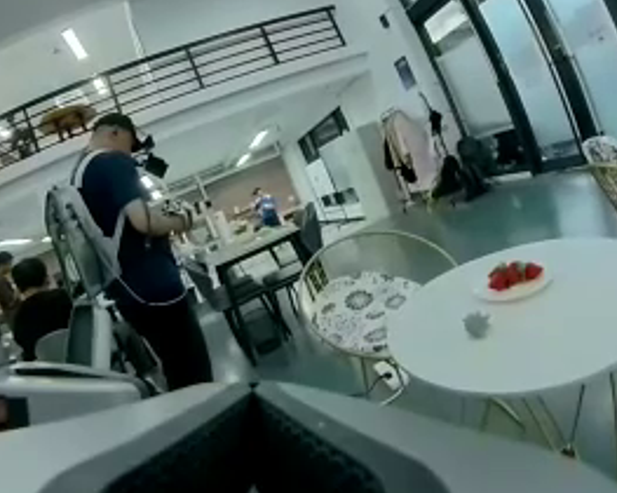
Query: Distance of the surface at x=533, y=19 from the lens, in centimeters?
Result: About 295.9 centimeters
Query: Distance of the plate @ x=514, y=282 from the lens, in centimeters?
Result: About 59.7 centimeters
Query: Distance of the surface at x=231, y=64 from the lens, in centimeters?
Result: About 453.8 centimeters
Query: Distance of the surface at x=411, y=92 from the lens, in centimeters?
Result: About 448.8 centimeters
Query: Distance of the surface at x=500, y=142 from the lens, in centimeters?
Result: About 407.0 centimeters
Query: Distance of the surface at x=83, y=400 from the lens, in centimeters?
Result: About 16.5 centimeters
